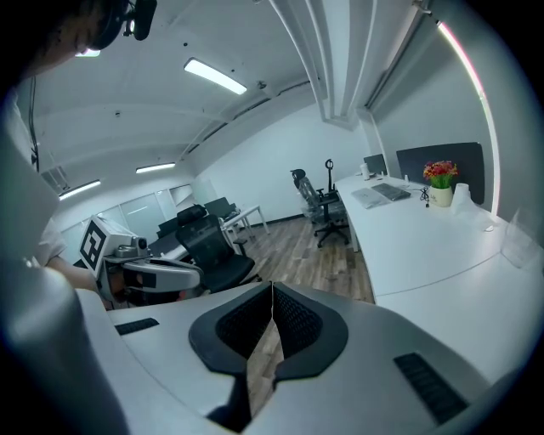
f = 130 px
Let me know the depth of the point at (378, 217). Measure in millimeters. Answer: about 500 millimeters
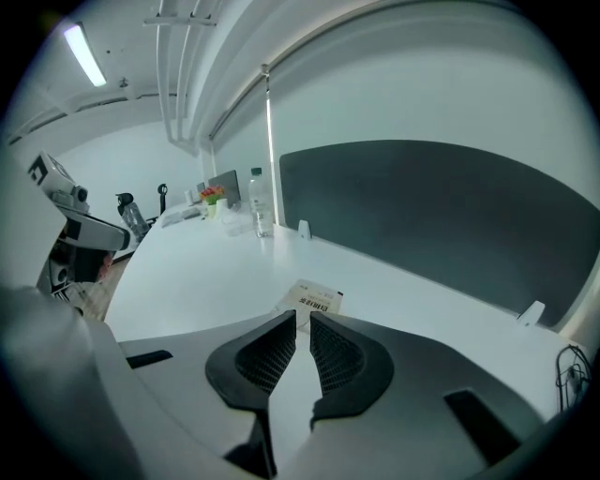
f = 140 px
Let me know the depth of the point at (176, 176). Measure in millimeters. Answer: about 2146 millimeters
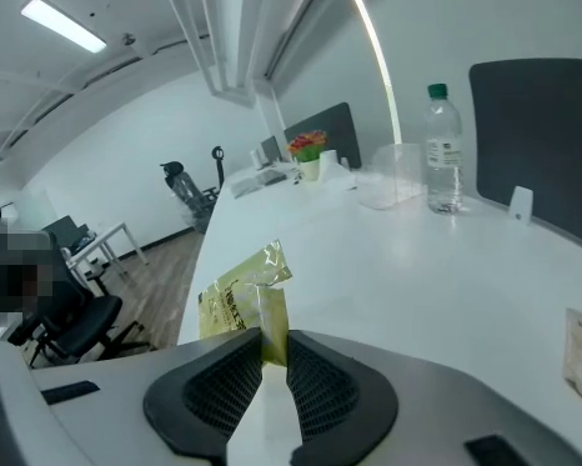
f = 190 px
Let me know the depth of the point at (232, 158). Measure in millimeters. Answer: about 2895 millimeters
